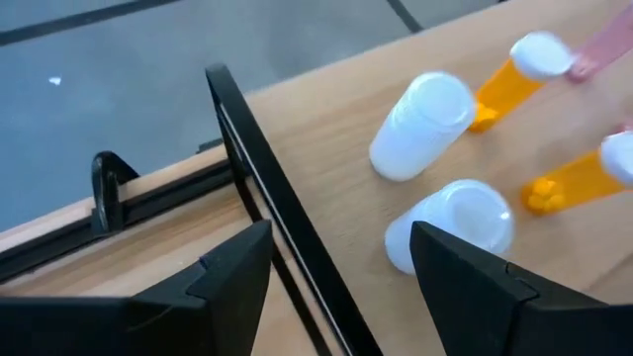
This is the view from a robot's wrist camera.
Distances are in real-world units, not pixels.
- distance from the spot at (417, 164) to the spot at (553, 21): 21.4 cm.
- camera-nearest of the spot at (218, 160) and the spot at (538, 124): The spot at (538, 124).
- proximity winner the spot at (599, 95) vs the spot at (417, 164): The spot at (417, 164).
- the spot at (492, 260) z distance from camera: 7.6 cm.
